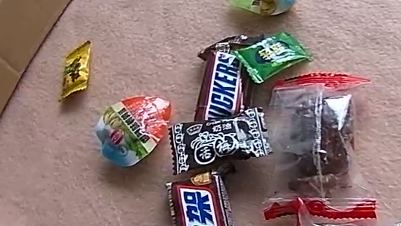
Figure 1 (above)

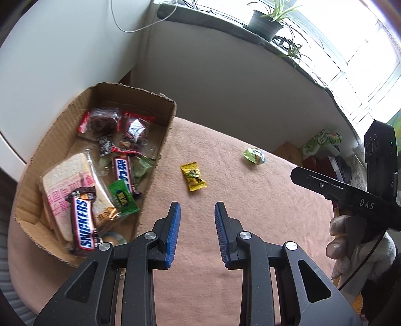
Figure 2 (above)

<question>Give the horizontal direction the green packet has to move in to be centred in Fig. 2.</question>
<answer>Right</answer>
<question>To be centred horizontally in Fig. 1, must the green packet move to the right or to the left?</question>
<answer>Left</answer>
